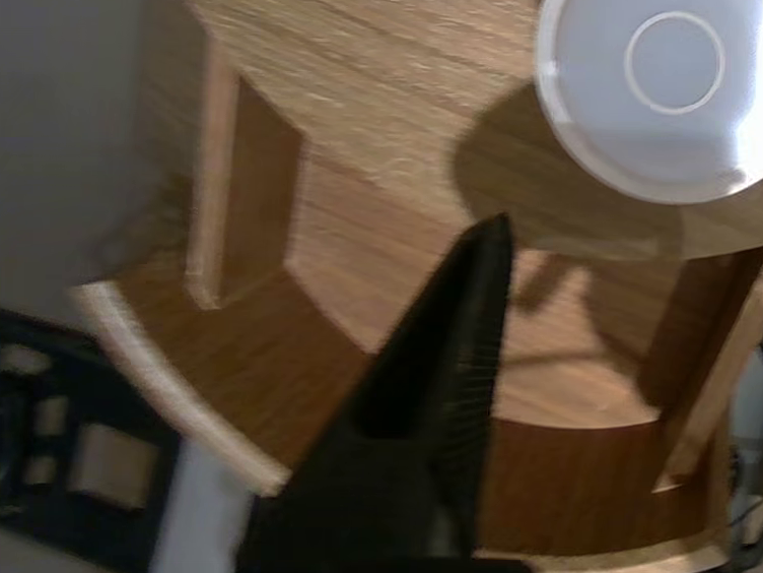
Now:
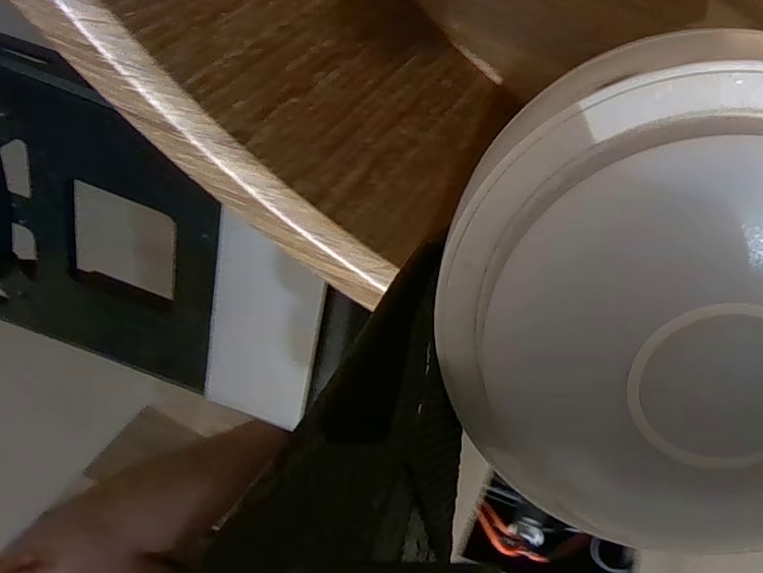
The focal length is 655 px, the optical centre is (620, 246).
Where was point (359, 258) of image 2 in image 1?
[259, 459]
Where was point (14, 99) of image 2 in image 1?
[64, 369]
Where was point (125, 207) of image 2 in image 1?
[120, 440]
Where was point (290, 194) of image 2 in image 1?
[226, 425]
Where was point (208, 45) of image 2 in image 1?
[195, 349]
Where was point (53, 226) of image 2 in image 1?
[64, 456]
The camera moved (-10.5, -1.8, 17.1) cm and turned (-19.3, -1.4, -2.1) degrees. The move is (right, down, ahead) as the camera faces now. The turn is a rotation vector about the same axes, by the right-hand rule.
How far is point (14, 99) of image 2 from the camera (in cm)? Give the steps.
In image 1: (64, 369)
Lens distortion: too large to triangulate
Estimated depth ≈ 29.4 cm
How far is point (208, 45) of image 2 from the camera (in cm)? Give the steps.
In image 1: (195, 349)
Lens distortion: small
Without the rotation = (195, 349) rotated by (19.3, 1.4, 2.1) degrees = (215, 111)
Shift in y = 111 - 45 = 66 px
Pixels from centre = 111 - 246 = -135 px
Depth = (focal length * move down - pixels from centre * move ahead) / shift = (655 * (-1.8) - (-135) * 17.1) / 66 = (-1179 - (-2308.5)) / 66 = 1129.5 / 66 = 17.1 cm
